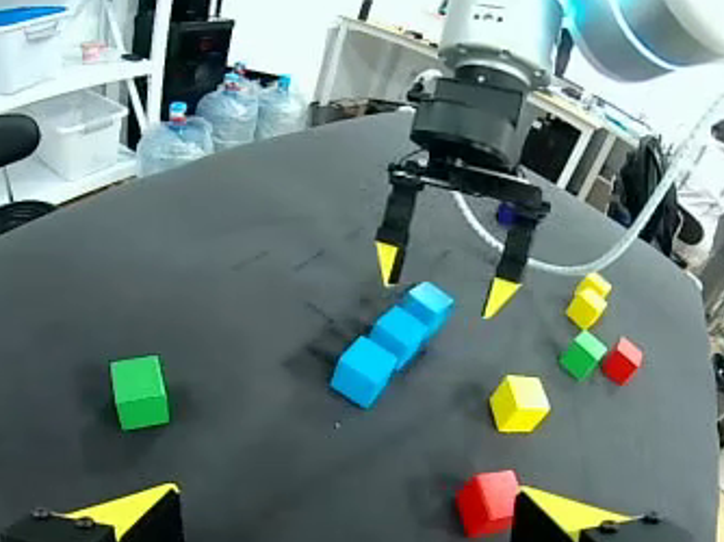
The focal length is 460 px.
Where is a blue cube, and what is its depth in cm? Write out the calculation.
Location: (365, 365)
Edges: (347, 398), (378, 346)
Size in pixels = sqrt((378 - 347)**2 + (398 - 346)**2) = 61 px
Actual size ~ 4.0 cm
Distance from the camera = focal length * actual size / size in pixels = 460 * 4.0 / 61 = 30.2 cm
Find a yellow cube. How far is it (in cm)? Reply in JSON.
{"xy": [521, 404], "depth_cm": 30.2}
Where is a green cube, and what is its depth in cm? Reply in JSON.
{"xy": [139, 391], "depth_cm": 23.7}
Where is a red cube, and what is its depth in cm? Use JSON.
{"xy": [486, 499], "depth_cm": 24.0}
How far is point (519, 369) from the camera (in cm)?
37.4
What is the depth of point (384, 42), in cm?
290.4
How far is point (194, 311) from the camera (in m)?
0.331
